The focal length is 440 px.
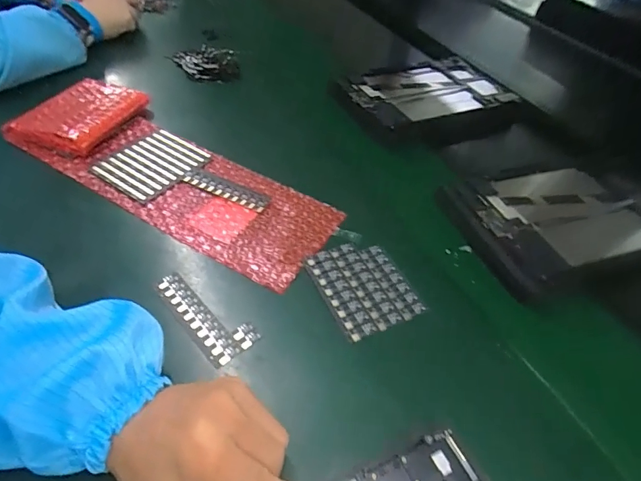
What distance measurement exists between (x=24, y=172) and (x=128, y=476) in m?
0.366

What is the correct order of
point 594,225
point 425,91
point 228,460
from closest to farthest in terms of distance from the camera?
point 228,460
point 594,225
point 425,91

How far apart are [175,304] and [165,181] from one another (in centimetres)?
15.6

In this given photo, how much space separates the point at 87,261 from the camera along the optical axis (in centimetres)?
39.7

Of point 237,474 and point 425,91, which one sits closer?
point 237,474

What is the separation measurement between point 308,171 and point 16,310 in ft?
1.836

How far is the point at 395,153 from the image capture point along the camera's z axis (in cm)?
64.9

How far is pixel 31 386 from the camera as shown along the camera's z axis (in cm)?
23.8

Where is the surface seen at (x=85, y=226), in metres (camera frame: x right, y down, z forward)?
(-0.223, -0.014, 0.419)

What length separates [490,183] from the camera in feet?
1.541

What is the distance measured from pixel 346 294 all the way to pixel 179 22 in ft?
2.261

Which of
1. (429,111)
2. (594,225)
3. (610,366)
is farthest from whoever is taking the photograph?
(429,111)

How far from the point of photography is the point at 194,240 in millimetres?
408

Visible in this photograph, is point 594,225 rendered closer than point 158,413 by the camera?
No

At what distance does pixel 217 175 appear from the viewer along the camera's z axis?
46.6 centimetres

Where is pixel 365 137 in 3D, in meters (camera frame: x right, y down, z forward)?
(0.066, -0.149, 0.631)

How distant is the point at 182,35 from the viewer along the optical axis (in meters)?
0.779

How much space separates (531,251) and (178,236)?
0.330 metres

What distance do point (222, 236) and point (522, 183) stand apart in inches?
13.14

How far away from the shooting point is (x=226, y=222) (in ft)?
1.385

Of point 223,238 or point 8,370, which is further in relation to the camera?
point 223,238

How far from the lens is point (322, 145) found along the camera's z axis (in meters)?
0.697

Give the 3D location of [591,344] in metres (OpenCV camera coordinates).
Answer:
(0.229, 0.088, 0.367)
